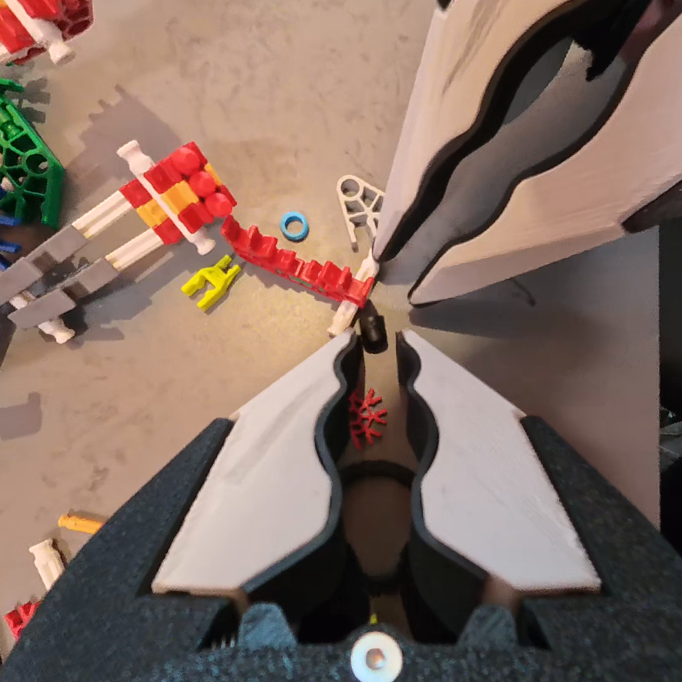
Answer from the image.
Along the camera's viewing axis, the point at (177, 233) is 14.0 centimeters out.
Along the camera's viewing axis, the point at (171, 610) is 6.0 centimeters out.
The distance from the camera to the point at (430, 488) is 7.5 centimeters.
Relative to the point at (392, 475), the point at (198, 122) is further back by 2.5 centimeters.
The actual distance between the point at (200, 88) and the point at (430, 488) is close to 16.3 centimeters.
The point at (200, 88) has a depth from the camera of 17.1 centimeters.
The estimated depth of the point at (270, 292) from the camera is 15.9 centimeters.
